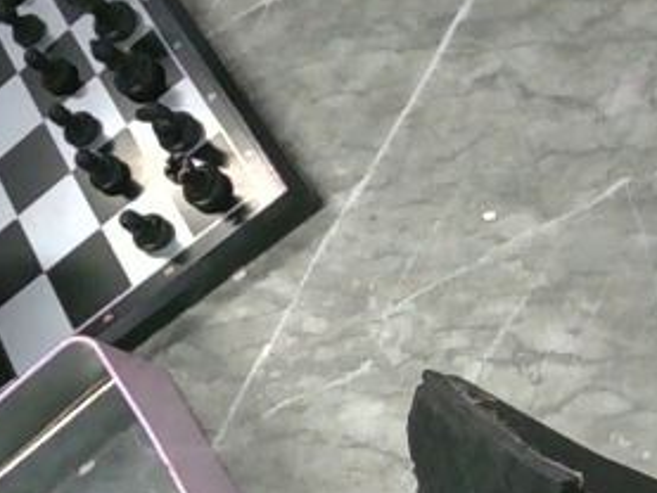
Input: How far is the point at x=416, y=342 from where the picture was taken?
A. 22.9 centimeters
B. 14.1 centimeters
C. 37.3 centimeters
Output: C
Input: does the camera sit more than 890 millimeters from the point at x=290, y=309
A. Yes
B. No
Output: B
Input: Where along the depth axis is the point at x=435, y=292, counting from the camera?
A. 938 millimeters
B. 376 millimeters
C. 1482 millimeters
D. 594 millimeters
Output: B
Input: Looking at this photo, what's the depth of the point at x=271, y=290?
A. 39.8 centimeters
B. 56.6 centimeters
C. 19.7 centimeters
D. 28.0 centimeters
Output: A
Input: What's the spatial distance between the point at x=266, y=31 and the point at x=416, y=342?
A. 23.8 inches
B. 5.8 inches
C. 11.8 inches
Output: B
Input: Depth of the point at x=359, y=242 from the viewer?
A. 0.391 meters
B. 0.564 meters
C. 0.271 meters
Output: A
